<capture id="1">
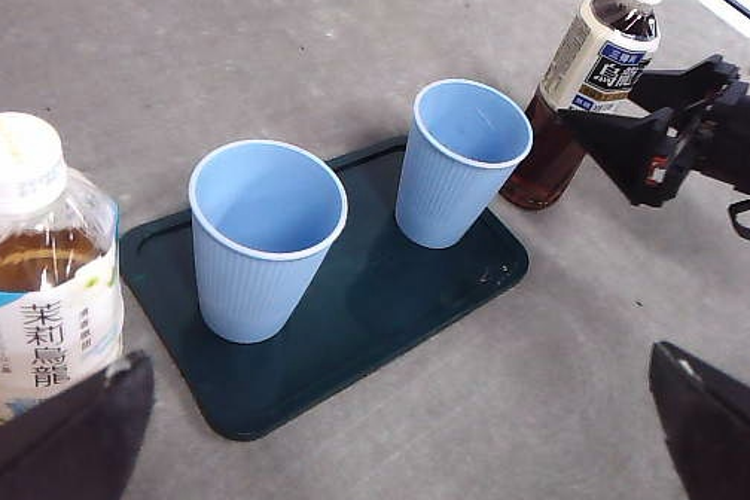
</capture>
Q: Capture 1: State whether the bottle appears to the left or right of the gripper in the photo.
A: left
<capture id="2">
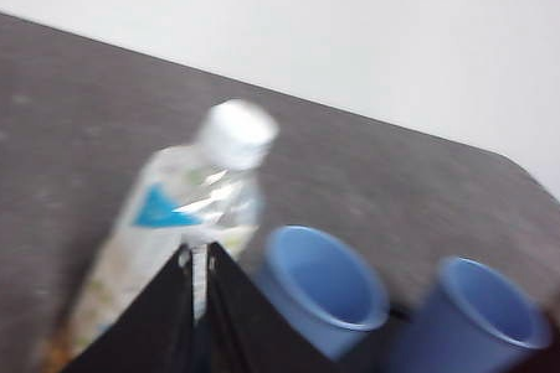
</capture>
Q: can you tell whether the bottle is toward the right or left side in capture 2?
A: left
